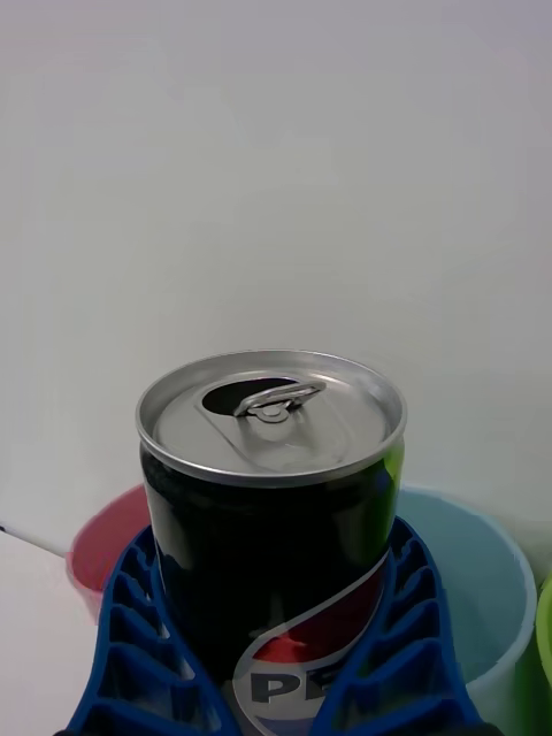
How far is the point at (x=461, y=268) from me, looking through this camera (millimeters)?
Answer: The distance between the lens and the point at (x=461, y=268) is 262 mm.
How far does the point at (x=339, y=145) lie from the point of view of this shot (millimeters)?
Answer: Looking through the camera, the point at (x=339, y=145) is about 275 mm away.
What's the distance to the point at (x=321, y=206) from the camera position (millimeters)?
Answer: From the lens, the point at (x=321, y=206) is about 294 mm away.
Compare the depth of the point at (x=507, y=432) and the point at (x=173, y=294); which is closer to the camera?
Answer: In the comparison between the point at (x=507, y=432) and the point at (x=173, y=294), the closer to the camera is the point at (x=507, y=432).
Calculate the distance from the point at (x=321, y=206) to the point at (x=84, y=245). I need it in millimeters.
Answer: A string stretched from the point at (x=321, y=206) to the point at (x=84, y=245) would measure 248 mm.
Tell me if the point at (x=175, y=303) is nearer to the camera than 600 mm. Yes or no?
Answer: yes
